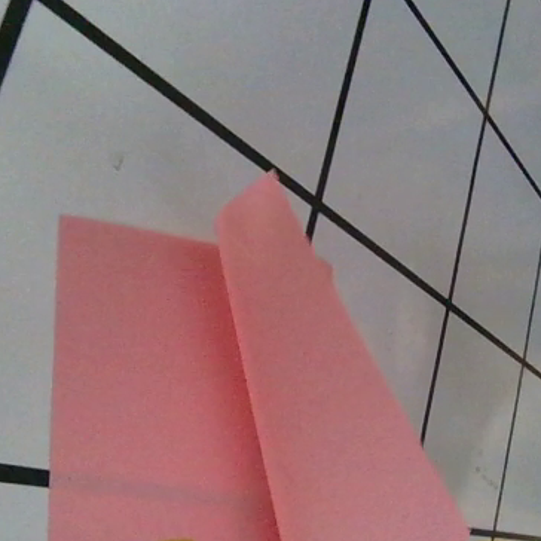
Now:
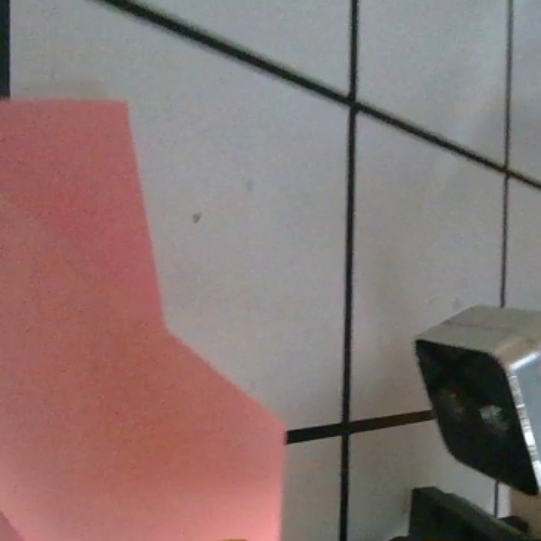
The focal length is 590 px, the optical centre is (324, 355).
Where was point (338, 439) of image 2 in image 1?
hidden
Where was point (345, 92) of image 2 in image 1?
[445, 299]
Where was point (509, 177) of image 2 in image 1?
[524, 368]
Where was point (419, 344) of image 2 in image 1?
moved
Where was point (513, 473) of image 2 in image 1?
moved
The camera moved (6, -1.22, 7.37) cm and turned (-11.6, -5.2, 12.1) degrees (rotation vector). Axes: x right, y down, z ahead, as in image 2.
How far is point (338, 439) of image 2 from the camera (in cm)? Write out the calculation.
Same point in image 1: hidden, so can't triangulate
Estimated depth ≈ 18.2 cm
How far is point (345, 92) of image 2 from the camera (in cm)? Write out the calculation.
Same point in image 1: (445, 299)
Lens distortion: small
With the camera's turn undone = (445, 299) rotated by (11.6, 5.2, -12.1) degrees = (480, 140)
Disparity in x = 480 - 345 = 135 px
Pixels from centre = 480 - 324 = 156 px
Depth = (focal length · move right - pixels from centre · move ahead) / disparity = (590 · 6 - 156 · 7.37) / 135 = (3540 - 1149.72) / 135 = 2390.28 / 135 = 17.7 cm
